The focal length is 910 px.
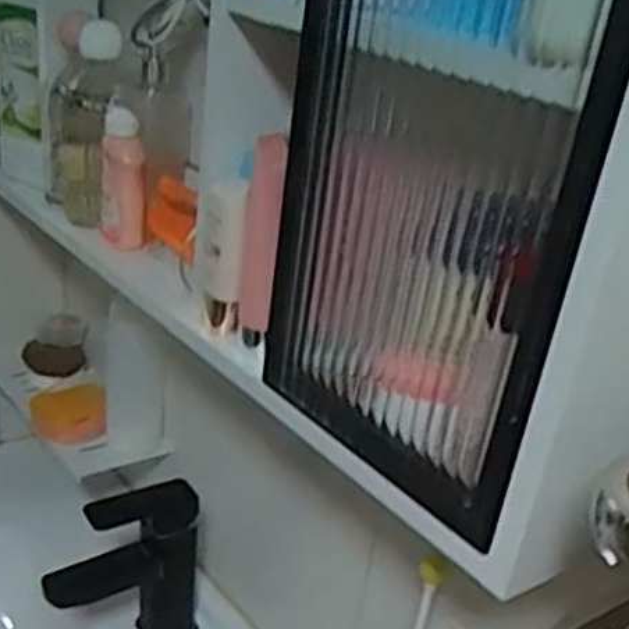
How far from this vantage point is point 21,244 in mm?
1024

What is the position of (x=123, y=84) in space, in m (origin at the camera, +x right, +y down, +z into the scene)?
(-0.161, -0.191, 0.774)

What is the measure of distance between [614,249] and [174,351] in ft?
1.90

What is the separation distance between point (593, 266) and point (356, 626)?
528mm

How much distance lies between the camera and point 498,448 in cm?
44.4

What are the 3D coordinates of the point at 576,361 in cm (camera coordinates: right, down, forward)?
(11.6, 2.2, 41.6)

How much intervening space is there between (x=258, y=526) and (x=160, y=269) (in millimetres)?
327

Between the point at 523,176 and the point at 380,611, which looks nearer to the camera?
the point at 523,176

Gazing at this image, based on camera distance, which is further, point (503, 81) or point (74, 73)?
point (74, 73)

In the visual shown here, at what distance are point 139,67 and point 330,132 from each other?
0.967ft

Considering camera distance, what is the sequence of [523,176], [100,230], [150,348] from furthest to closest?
[150,348] > [100,230] > [523,176]

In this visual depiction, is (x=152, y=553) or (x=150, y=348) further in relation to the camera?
(x=150, y=348)

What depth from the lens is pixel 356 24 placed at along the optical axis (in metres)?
0.50

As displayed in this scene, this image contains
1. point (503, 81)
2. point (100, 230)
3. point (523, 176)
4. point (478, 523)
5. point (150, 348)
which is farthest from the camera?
point (150, 348)

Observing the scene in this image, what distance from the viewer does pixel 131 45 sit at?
0.74 meters

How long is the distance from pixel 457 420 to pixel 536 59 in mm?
177

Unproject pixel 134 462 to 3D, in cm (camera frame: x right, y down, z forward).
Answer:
(-19.1, 15.7, 94.0)

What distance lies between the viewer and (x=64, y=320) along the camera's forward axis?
1054mm

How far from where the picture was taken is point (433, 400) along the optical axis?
1.609 ft

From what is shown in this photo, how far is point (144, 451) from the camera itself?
3.085 ft

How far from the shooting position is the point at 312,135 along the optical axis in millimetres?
536

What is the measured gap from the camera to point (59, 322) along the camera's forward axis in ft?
3.47

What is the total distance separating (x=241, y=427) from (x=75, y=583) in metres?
0.23
